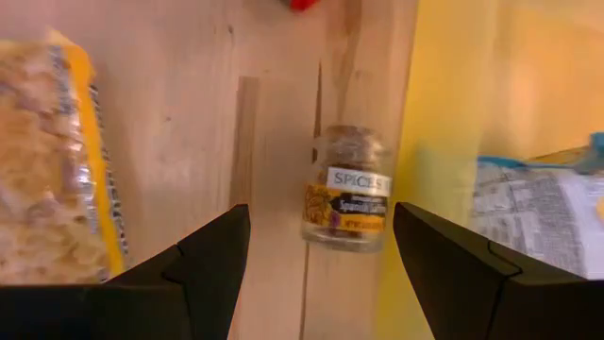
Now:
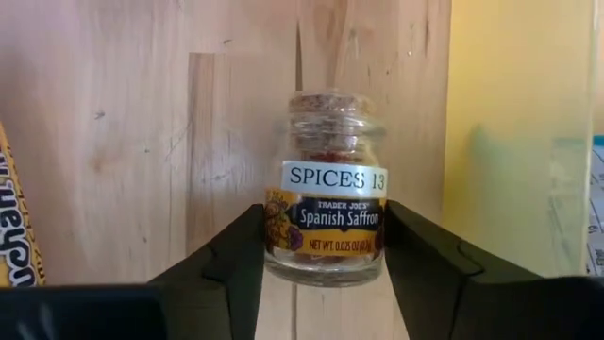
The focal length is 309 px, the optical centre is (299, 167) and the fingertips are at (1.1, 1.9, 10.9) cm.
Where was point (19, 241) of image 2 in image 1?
[118, 211]
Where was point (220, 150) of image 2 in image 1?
[258, 149]
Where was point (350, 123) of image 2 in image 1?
[371, 146]
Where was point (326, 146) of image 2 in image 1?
[355, 160]
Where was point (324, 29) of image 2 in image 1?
[338, 68]
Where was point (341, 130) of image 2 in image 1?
[366, 150]
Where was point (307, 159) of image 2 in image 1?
[344, 167]
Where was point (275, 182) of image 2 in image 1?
[318, 181]
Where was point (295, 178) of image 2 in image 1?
[338, 179]
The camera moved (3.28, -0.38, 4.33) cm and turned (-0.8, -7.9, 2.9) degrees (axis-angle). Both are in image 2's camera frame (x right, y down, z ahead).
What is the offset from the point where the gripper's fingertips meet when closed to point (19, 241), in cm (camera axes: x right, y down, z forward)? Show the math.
Match in image 1: (118, 211)
Lens distortion: small
Corrected for the turn = (118, 211) rotated by (0.8, 7.9, -2.9) degrees = (174, 211)
Parallax in x = 174 - 19 = 155 px
Pixels from centre = 174 - 299 = -125 px
Depth = (focal length * move right - pixels from centre * move ahead) / parallax = (309 * 3.28 - (-125) * 4.33) / 155 = (1013.52 - (-541.25)) / 155 = 1554.77 / 155 = 10.0 cm
Right of the camera = (x - centre x) * depth / focal length = (19 - 299) * 10.0 / 309 = -9.1 cm
Down from the camera = (y - centre y) * depth / focal length = (241 - 167) * 10.0 / 309 = 2.4 cm
From the fingertips = (right, down, depth) - fingertips = (-9.1, 2.4, 10.0) - (1.1, 1.9, 10.9) = (-10.2, 0.5, -0.9) cm
Would closing now pinch that exact spot? no
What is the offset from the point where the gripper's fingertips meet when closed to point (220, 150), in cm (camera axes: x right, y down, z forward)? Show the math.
Match in image 1: (258, 149)
Lens distortion: small
Corrected for the turn = (258, 149) rotated by (0.8, 7.9, -2.9) degrees = (300, 146)
Parallax in x = 300 - 220 = 80 px
Pixels from centre = 300 - 299 = 1 px
Depth = (focal length * move right - pixels from centre * move ahead) / parallax = (309 * 3.28 - 1 * 4.33) / 80 = (1013.52 - 4.33) / 80 = 1009.19 / 80 = 12.6 cm
Right of the camera = (x - centre x) * depth / focal length = (220 - 299) * 12.6 / 309 = -3.2 cm
Down from the camera = (y - centre y) * depth / focal length = (150 - 167) * 12.6 / 309 = -0.7 cm
From the fingertips = (right, down, depth) - fingertips = (-3.2, -0.7, 12.6) - (1.1, 1.9, 10.9) = (-4.3, -2.6, 1.7) cm
Would closing now pinch that exact spot? no
